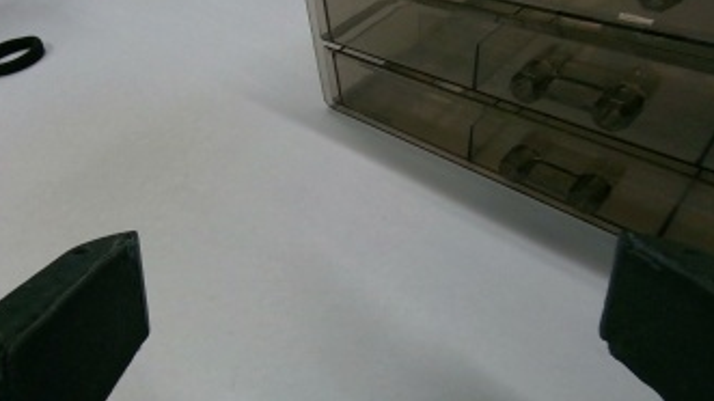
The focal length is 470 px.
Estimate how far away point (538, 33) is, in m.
0.139
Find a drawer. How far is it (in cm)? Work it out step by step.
Location: (605, 184)
Edge pixels: (474, 136), (671, 207)
Size in pixels = √((671 − 474)² + (207 − 136)²) = 209 px
Real size ≈ 6.8 cm
Depth = focal length × real size / size in pixels = 470 × 6.8 / 209 = 15.3 cm
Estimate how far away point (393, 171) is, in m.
0.202
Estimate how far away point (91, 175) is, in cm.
23.3
